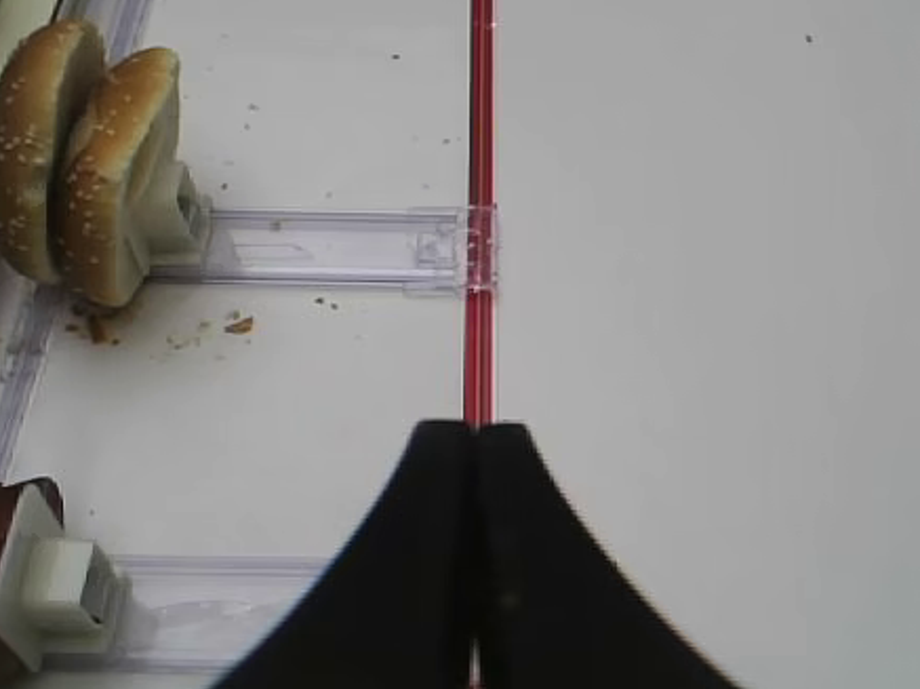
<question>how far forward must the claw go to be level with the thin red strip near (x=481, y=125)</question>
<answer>It's 313 millimeters.</answer>
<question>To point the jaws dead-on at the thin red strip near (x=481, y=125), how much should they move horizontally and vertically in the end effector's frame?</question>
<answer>It's 5 millimeters right and 55 millimeters down in the gripper's frame.</answer>
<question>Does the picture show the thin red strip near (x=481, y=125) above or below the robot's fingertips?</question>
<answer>The thin red strip near (x=481, y=125) appears above the robot's fingertips in the picture.</answer>
